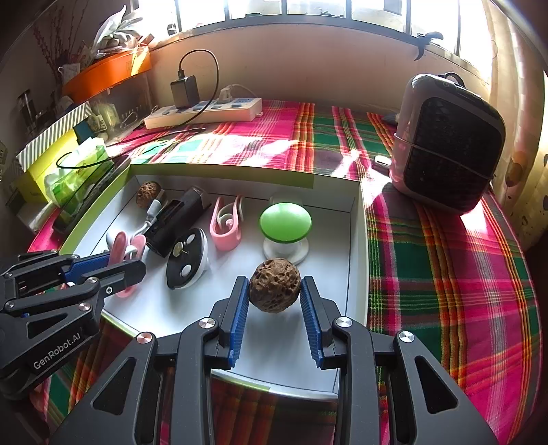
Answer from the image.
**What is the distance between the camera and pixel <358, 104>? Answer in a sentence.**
The camera is separated from pixel <358, 104> by 39.5 centimetres.

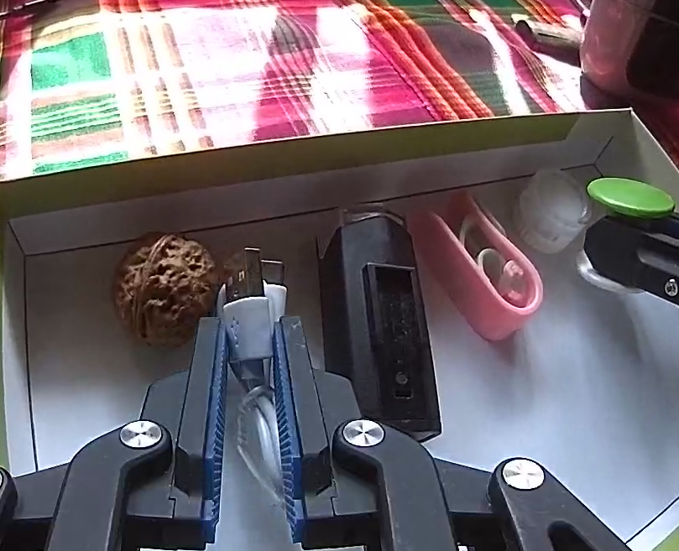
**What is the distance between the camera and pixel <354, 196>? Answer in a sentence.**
The camera is separated from pixel <354, 196> by 16.8 centimetres.

